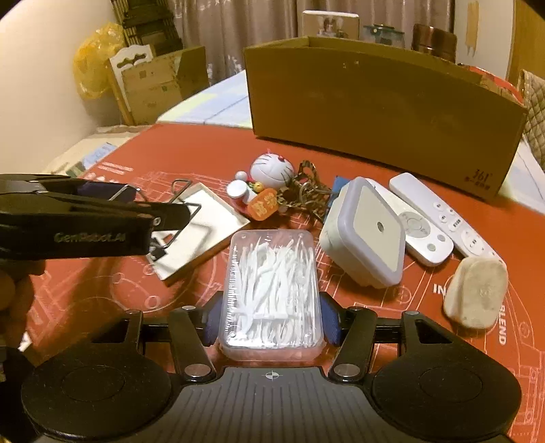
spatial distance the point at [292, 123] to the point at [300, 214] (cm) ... 13.9
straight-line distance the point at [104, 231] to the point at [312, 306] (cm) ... 10.1
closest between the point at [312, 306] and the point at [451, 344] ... point at [451, 344]
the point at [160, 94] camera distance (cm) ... 101.8
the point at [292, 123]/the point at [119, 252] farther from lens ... point at [292, 123]
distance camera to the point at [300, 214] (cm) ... 23.0
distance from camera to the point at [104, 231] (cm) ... 9.0
